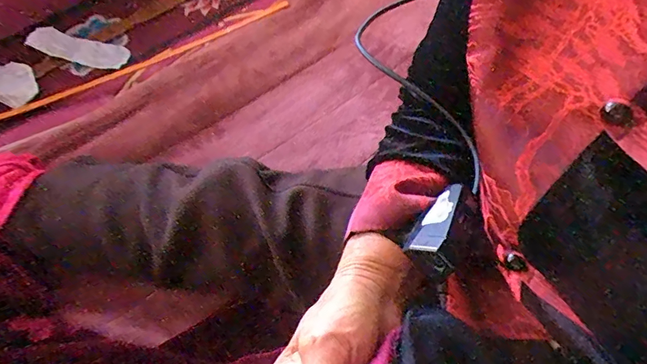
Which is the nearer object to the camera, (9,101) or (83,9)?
(9,101)

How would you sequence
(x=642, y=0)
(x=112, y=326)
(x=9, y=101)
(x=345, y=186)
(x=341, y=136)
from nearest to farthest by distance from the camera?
(x=642, y=0) → (x=345, y=186) → (x=112, y=326) → (x=341, y=136) → (x=9, y=101)

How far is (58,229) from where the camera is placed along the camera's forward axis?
1.743ft

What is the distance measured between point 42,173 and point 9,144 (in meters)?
0.19

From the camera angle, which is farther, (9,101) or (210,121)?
(9,101)

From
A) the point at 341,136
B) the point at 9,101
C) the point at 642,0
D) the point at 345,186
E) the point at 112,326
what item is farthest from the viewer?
the point at 9,101

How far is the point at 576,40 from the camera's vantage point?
20.3cm

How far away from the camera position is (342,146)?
63.7 cm

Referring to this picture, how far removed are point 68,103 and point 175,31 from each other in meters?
0.23

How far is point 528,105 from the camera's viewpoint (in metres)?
0.22

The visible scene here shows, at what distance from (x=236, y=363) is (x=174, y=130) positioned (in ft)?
1.16

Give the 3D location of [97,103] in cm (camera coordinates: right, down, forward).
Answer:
(-36.6, -12.7, 70.9)

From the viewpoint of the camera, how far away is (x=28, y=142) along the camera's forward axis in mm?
699

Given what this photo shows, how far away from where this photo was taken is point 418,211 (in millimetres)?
311

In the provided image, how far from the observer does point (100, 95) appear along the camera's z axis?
2.343 ft

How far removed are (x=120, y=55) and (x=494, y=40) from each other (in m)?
0.75

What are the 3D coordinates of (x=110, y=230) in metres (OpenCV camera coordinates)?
(-0.257, 0.058, 0.528)

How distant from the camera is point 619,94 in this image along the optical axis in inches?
7.49

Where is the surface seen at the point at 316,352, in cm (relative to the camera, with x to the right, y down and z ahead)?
(-0.4, 9.1, 23.5)

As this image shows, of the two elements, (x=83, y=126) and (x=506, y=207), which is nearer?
(x=506, y=207)

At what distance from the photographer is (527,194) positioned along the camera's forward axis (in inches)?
8.92

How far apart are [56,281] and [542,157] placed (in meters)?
0.52

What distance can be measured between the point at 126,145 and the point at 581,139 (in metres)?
0.58
